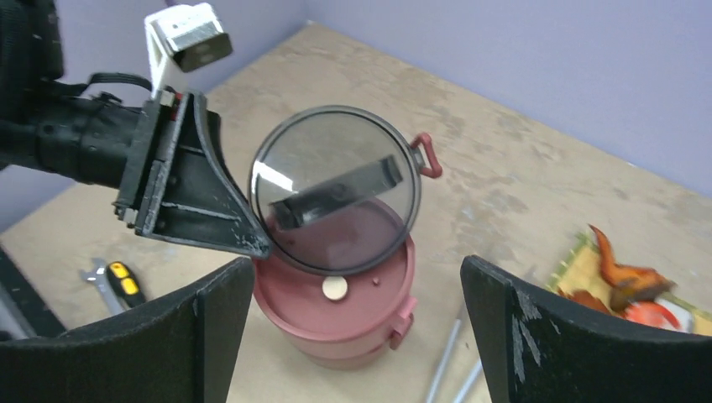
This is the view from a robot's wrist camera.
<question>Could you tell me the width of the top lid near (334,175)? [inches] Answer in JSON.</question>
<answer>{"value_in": 5.6}</answer>
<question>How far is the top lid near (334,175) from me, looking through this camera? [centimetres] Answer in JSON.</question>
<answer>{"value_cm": 29.5}</answer>
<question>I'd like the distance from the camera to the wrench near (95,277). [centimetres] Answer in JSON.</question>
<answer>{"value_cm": 49.3}</answer>
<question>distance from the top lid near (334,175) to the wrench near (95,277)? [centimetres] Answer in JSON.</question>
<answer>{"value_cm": 41.4}</answer>
